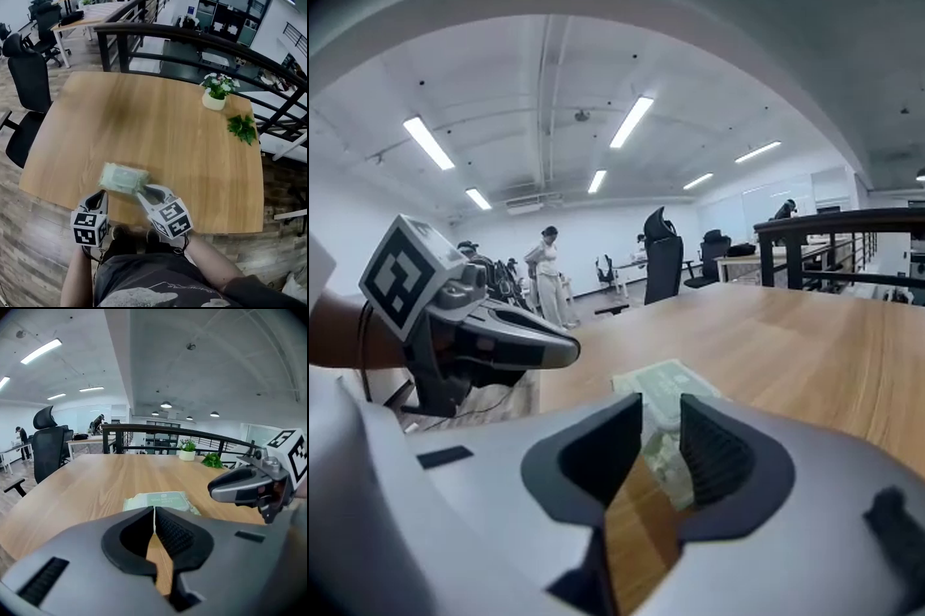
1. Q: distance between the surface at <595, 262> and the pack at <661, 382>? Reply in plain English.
The distance from the surface at <595, 262> to the pack at <661, 382> is 5.87 metres.
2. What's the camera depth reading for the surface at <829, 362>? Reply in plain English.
The surface at <829, 362> sits 0.19 metres from the camera.
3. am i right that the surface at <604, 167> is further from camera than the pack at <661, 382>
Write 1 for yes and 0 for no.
1
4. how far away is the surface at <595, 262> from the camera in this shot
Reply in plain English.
The scene depth at the surface at <595, 262> is 5.85 metres.
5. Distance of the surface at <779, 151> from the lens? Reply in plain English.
The z-distance from the camera to the surface at <779, 151> is 2.92 metres.
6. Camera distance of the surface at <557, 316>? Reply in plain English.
Looking through the camera, the surface at <557, 316> is about 3.29 metres away.
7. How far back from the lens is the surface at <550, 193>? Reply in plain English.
By my estimate, the surface at <550, 193> is 4.85 metres from the camera.
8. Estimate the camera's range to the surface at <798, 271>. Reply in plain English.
The estimated depth of the surface at <798, 271> from the camera is 0.62 metres.
